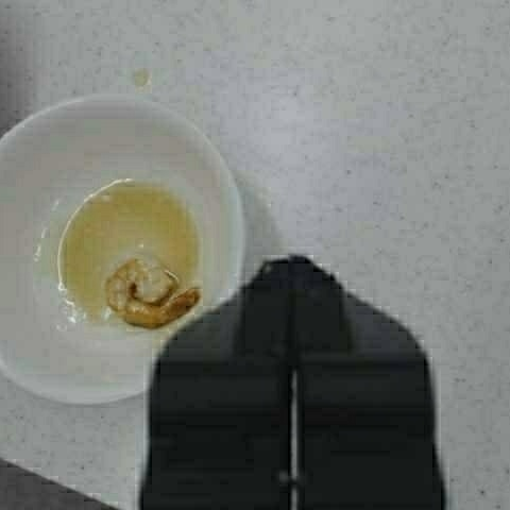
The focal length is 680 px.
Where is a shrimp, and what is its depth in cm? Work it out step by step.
Position in the image: (140, 289)
Edges: (131, 324), (165, 270)
Apparent span = sqrt((165 - 131)**2 + (324 - 270)**2) = 64 px
True span ~ 3.3 cm
Depth = focal length * true span / apparent span = 680 * 3.3 / 64 = 35.1 cm
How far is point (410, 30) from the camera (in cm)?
36.7
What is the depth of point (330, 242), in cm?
35.5
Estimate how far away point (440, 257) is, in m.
0.344
